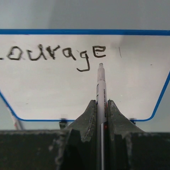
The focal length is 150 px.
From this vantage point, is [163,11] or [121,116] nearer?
[121,116]

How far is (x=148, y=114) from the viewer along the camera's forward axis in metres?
0.310

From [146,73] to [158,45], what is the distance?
0.051 meters

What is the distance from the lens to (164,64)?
221 mm

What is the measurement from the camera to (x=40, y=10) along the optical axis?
402 mm

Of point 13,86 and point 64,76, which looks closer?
point 64,76

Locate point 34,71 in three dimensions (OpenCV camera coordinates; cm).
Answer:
(-7.7, -2.1, 24.5)

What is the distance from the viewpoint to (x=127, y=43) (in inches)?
7.98

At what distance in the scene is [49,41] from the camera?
21.0 cm

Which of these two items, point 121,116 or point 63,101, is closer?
point 121,116

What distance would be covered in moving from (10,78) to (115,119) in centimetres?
23.1

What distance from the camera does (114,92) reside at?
26.9 centimetres

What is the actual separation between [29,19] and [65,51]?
248 millimetres

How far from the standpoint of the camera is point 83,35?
0.201m

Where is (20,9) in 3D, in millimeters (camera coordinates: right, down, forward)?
(-162, -193, 410)

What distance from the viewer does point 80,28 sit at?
384mm

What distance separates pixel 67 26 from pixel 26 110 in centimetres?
22.3
